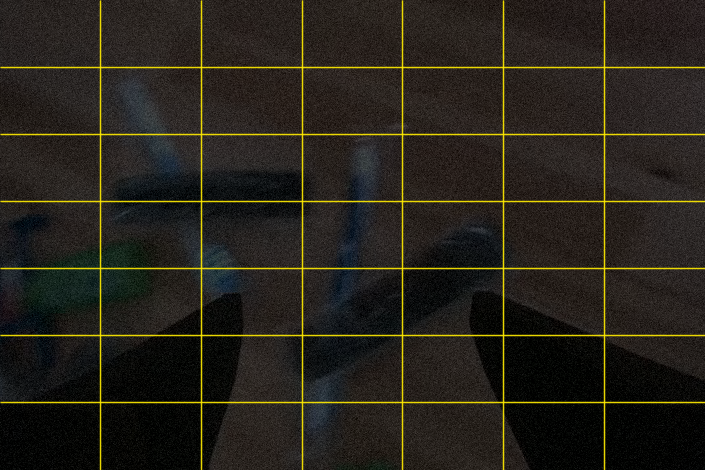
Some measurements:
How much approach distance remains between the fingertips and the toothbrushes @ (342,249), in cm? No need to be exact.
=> approximately 13 cm
